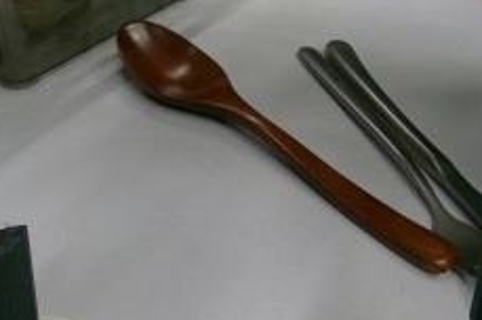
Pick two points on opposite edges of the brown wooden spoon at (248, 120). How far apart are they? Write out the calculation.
Real size ≈ 17.6 cm
Opposite edges: (118, 34), (455, 258)
Size in the image = √((455 − 118)² + (258 − 34)²) = 405 px
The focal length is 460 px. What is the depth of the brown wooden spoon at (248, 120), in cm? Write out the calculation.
Depth = focal length × real size ÷ size in the image = 460 × 17.6 ÷ 405 = 20.0 cm
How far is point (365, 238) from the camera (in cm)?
17.5
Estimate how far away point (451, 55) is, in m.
0.282
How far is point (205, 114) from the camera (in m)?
0.215
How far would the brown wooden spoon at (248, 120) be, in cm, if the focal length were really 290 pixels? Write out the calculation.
Depth = focal length × real size ÷ size in the image = 290 × 17.6 ÷ 405 = 12.6 cm
